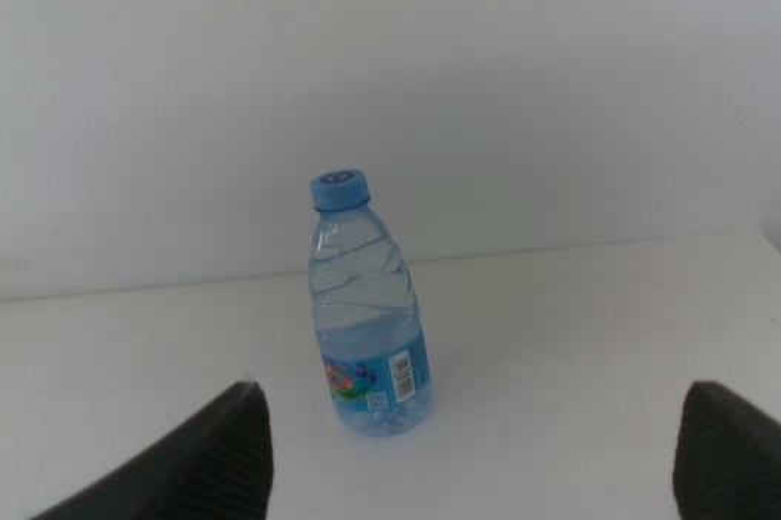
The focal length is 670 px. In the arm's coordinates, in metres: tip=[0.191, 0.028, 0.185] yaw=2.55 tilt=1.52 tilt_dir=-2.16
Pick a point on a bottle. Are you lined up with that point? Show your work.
Bottle: pixel (368, 325)
Going straight down, the gripper lands: below the image
Error right in the image ≈ -0.061 m
Error up in the image ≈ 0.242 m
Image right, in the arm's axes = (cos(yaw), sin(yaw)) = (cos(2.55), sin(2.55)) = (-0.830, 0.558)
Image up, in the arm's axes = (-sin(yaw), cos(yaw)) = (-0.558, -0.830)
Move = error right × image right + error up × image up = -0.061 × (-0.830, 0.558) + 0.242 × (-0.558, -0.830) = (-0.084, -0.235) m
Target = tip + move = (0.191, 0.028) + (-0.084, -0.235) = (0.107, -0.207) m
Distance to move = √((-0.084)² + (-0.235)²) = 0.250 m
Lined up (within 0.02 m)? 0.250 ≥ 0.02, so no
